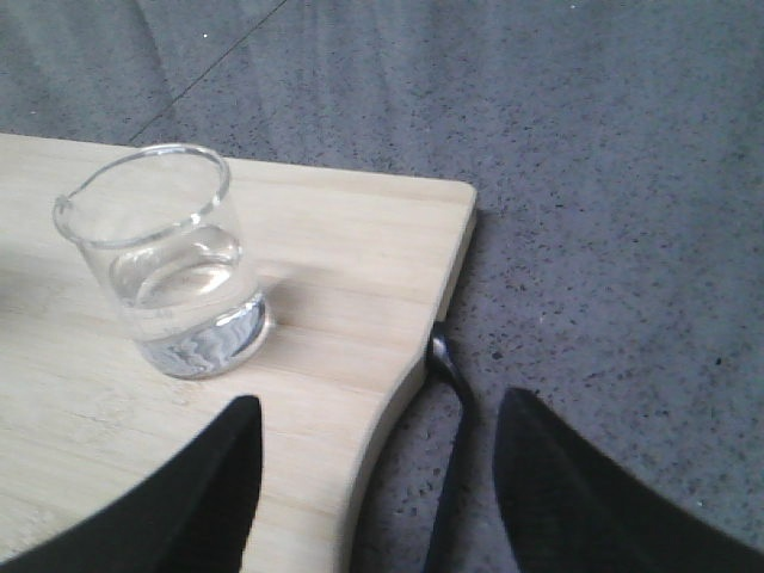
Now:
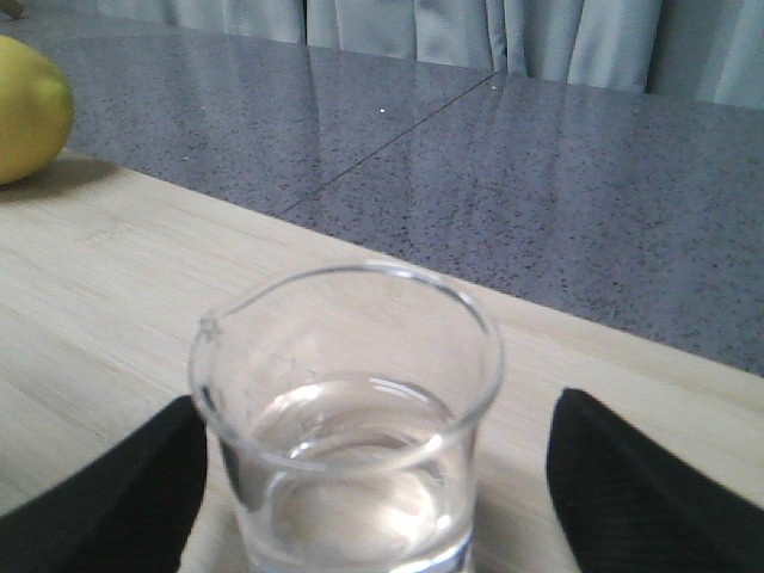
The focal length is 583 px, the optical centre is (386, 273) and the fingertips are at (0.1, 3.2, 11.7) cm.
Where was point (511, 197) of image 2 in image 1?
[318, 93]
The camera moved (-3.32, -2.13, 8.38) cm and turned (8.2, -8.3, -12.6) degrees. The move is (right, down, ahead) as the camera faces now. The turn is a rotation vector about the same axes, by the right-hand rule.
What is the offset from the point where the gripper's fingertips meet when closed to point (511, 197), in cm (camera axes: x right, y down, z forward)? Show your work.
In image 1: (318, 93)
Lens distortion: small
Corrected for the turn = (318, 93) rotated by (-8.2, 8.3, 12.6) degrees = (434, 180)
Disparity in x = 434 - 511 = -77 px
Pixels from centre = 434 - 386 = 48 px
Depth = (focal length * move right - pixels from centre * move ahead) / disparity = (583 * (-3.32) - 48 * 8.38) / (-77) = (-1935.56 - 402.24) / (-77) = -2337.8 / (-77) = 30.4 cm
Right of the camera = (x - centre x) * depth / focal length = (511 - 386) * 30.4 / 583 = 6.5 cm
Down from the camera = (y - centre y) * depth / focal length = (197 - 273) * 30.4 / 583 = -4.0 cm
Offset = (right, down, depth) - fingertips = (6.5, -4.0, 30.4) - (0.1, 3.2, 11.7) = (6.4, -7.2, 18.7) cm
Between the fingers? no
